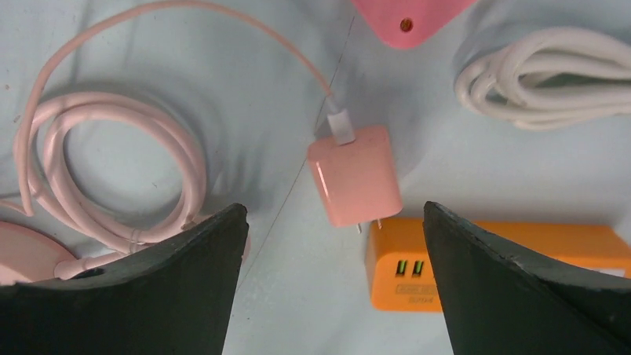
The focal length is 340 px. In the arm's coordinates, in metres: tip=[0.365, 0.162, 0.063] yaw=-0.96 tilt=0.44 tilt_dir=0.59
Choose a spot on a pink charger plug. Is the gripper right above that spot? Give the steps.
Pink charger plug: at (355, 174)
Going straight down, the gripper lands at: (334, 181)
Error right in the picture ≈ 0.011 m
Error up in the picture ≈ 0.003 m
Picture right, in the arm's axes = (cos(yaw), sin(yaw)) = (cos(-0.96), sin(-0.96)) = (0.574, -0.819)
Picture up, in the arm's axes = (-sin(yaw), cos(yaw)) = (0.819, 0.574)
Move = error right * picture right + error up * picture up = 0.011 * (0.574, -0.819) + 0.003 * (0.819, 0.574) = (0.009, -0.007) m
Goal = tip + move = (0.365, 0.162) + (0.009, -0.007) = (0.374, 0.155) m
Length of the move = sqrt(0.009^2 + (-0.007)^2) = 0.011 m
Lined up (within 0.02 m)? 0.011 < 0.02, so yes
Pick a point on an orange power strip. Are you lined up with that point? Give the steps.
Orange power strip: at (534, 239)
Going straight down, the gripper lands at: (334, 181)
Error right in the picture ≈ 0.122 m
Error up in the picture ≈ -0.049 m
Picture right, in the arm's axes = (cos(yaw), sin(yaw)) = (cos(-0.96), sin(-0.96)) = (0.574, -0.819)
Picture up, in the arm's axes = (-sin(yaw), cos(yaw)) = (0.819, 0.574)
Move = error right * picture right + error up * picture up = 0.122 * (0.574, -0.819) + (-0.049) * (0.819, 0.574) = (0.030, -0.128) m
Goal = tip + move = (0.365, 0.162) + (0.030, -0.128) = (0.395, 0.034) m
Length of the move = sqrt(0.030^2 + (-0.128)^2) = 0.131 m
Lined up (within 0.02 m)? 0.131 >= 0.02, so no
